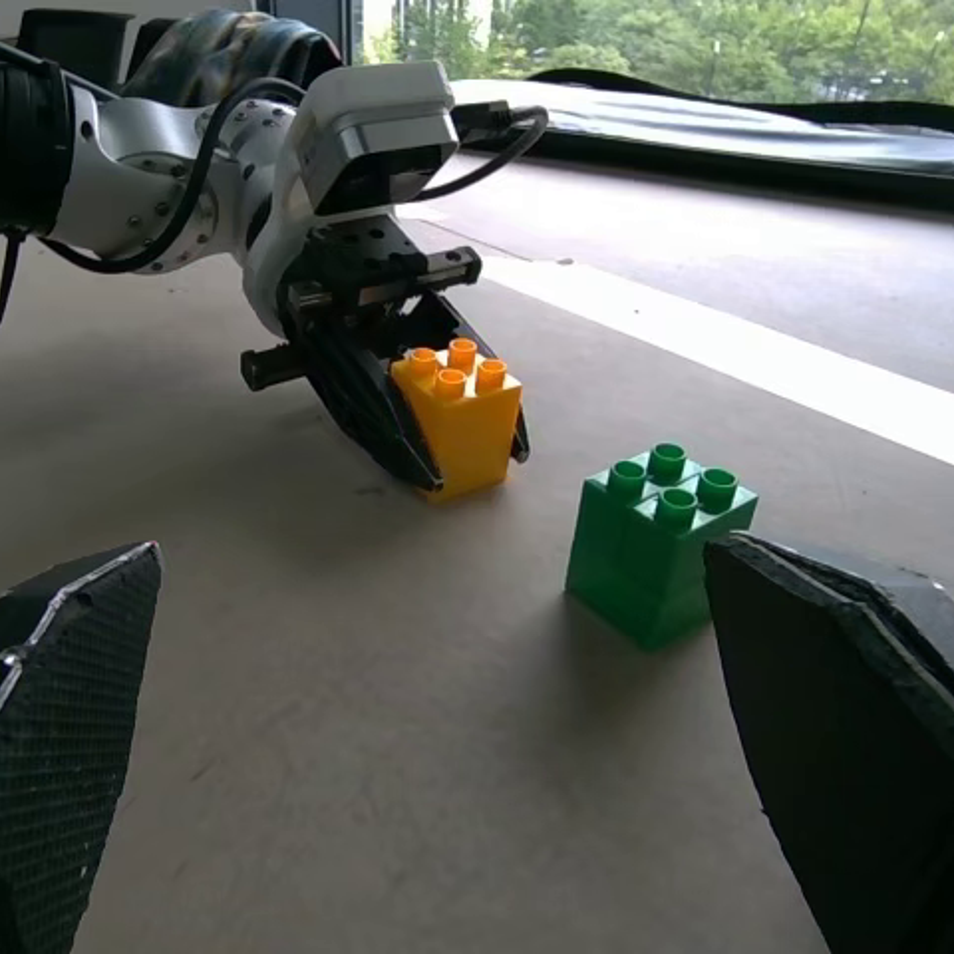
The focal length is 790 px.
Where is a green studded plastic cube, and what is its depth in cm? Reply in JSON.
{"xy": [650, 507], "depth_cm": 19.3}
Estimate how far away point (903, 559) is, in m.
0.231
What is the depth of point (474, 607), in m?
0.221
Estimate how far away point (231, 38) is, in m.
1.088
